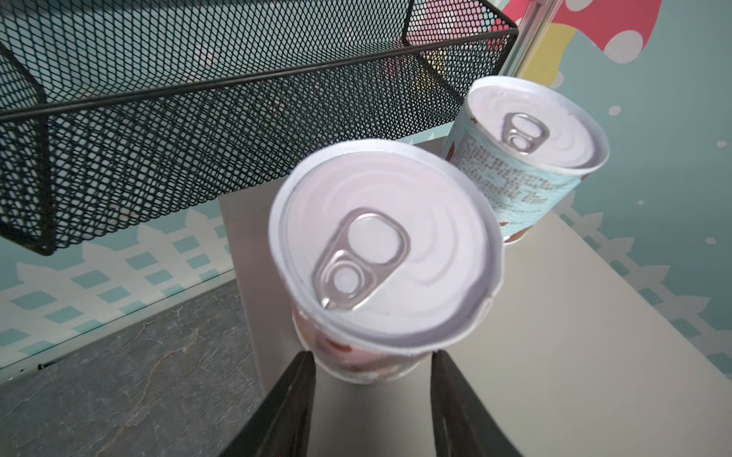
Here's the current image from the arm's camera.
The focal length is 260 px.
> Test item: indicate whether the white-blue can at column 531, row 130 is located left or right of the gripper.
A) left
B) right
B
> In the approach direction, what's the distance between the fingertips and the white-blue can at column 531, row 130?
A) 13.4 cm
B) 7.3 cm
B
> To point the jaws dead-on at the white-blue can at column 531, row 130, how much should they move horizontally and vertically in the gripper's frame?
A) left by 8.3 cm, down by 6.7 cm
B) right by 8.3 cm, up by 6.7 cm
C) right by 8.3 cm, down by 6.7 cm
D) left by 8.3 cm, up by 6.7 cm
B
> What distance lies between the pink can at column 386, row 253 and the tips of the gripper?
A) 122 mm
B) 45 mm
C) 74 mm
B
